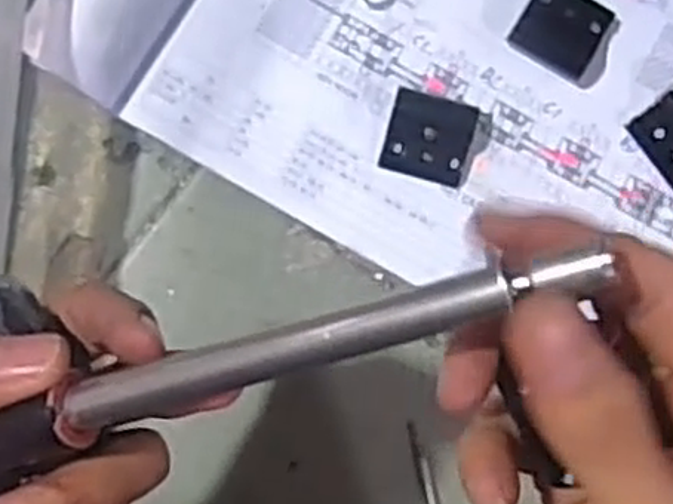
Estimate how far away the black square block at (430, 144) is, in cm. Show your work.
Opposite edges: (388, 120), (479, 148)
True span ≈ 4.5 cm
Span in the image = √((479 - 388)² + (148 - 120)²) = 95 px
Focal length ≈ 1030 px
Distance = focal length × true span / span in the image = 1030 × 4.5 / 95 = 48.8 cm
